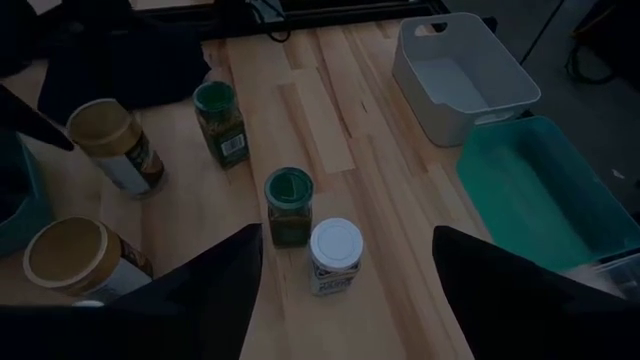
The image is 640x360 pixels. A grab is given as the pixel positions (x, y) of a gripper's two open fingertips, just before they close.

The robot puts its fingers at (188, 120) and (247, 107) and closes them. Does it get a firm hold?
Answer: Yes

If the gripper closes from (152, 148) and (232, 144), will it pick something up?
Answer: No

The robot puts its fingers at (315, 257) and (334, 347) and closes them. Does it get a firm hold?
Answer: No

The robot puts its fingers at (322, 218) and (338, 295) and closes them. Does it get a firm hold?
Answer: Yes

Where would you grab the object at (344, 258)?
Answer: [[298, 242], [372, 267]]

